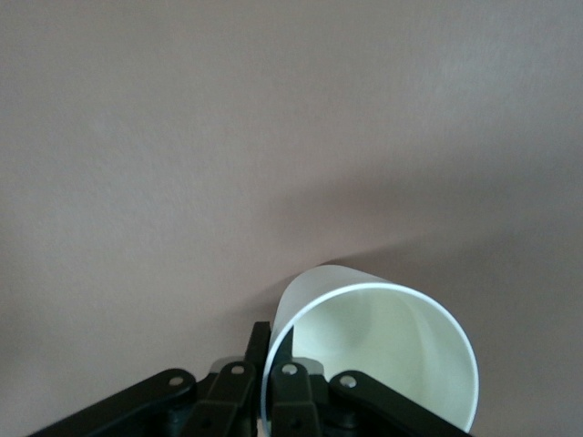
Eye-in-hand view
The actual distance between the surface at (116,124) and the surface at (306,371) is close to 177 mm.
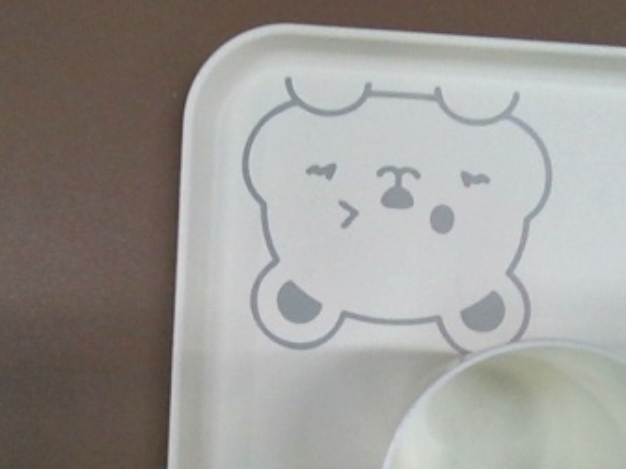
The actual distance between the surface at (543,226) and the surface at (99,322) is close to 154 mm.
